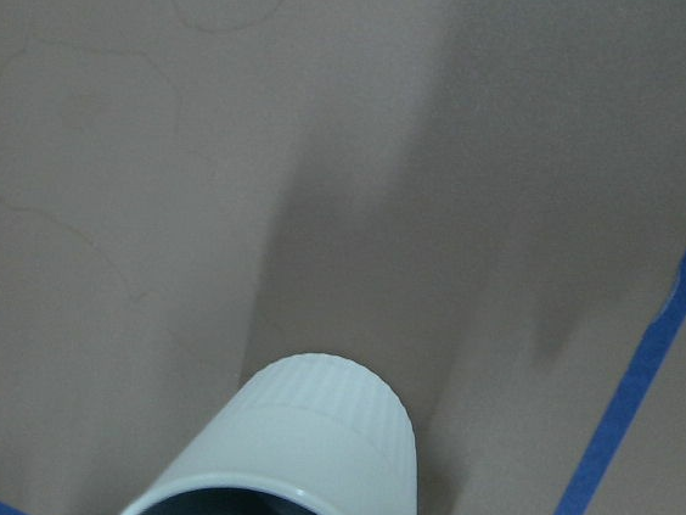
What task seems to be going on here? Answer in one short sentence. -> The camera seems to be close to a white cup-like object, perhaps to pick it up or move it.
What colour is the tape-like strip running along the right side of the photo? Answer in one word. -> Blue
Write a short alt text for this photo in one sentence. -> A white, ribbed, cup-like object on a dim grey surface marked with blue lines.
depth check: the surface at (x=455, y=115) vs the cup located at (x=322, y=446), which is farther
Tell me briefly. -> The surface at (x=455, y=115), I'd say.
